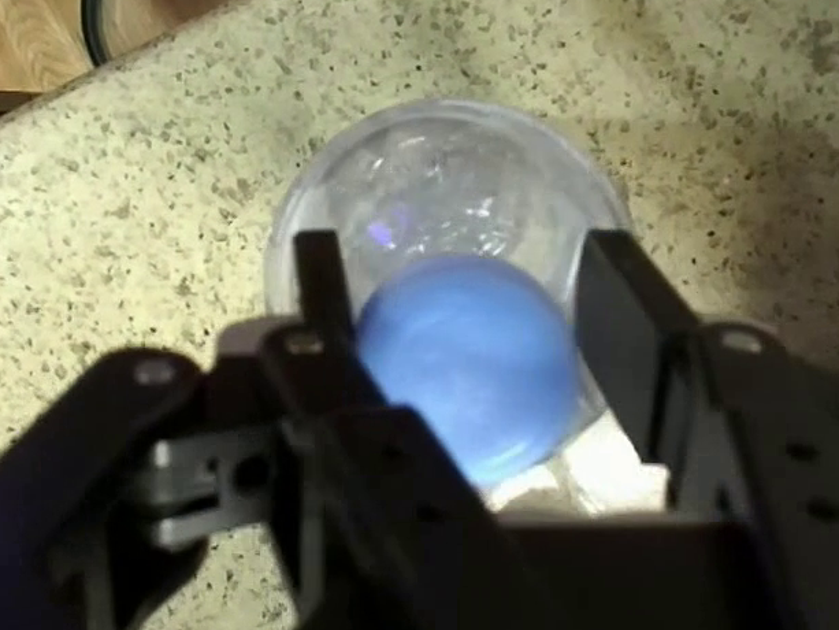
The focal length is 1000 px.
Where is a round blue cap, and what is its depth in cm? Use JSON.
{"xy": [461, 332], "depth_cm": 15.5}
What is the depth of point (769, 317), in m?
0.382
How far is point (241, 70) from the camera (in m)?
0.386
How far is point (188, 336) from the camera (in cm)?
39.7
